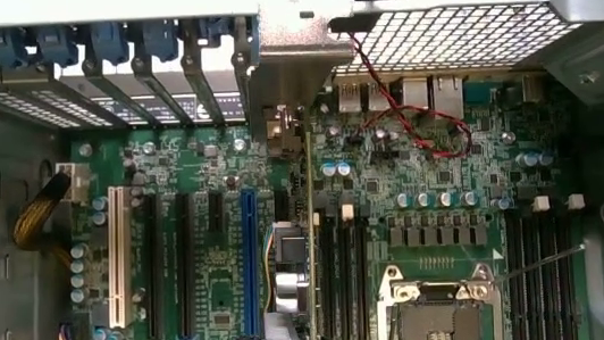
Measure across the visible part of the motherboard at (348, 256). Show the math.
Real size ≈ 30.1 cm
Opposite edges: (73, 260), (557, 254)
Apparent size = √((557 - 73)² + (260 - 254)²) = 484 px
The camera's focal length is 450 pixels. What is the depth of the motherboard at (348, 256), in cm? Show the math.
Depth = focal length · real size / apparent size = 450 · 30.1 / 484 = 28.0 cm
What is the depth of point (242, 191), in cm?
28.4
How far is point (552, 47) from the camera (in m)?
0.22
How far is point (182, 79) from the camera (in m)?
0.20
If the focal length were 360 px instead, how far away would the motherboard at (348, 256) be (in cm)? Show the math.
Depth = focal length · real size / apparent size = 360 · 30.1 / 484 = 22.4 cm
